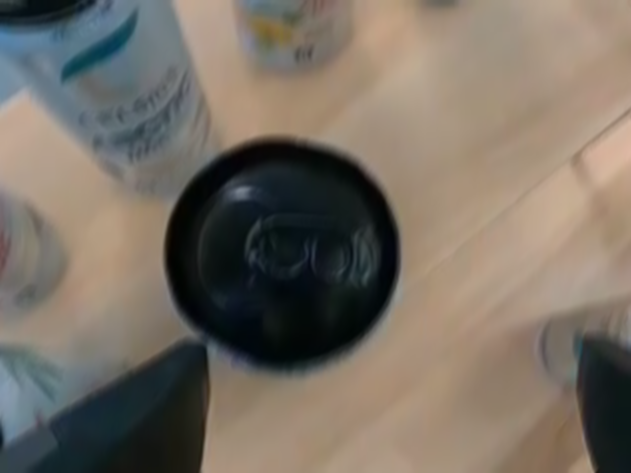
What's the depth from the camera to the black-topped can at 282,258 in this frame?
roughly 145 mm
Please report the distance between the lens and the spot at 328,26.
roughly 290 mm
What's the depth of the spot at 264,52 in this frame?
roughly 308 mm
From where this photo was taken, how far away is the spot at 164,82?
roughly 218 mm
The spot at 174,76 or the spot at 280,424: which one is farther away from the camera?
the spot at 280,424
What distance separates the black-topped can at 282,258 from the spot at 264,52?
roughly 187 mm
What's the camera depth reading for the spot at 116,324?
roughly 299 mm
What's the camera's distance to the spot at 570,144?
roughly 318 mm
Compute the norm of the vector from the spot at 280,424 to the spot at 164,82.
roughly 281 mm
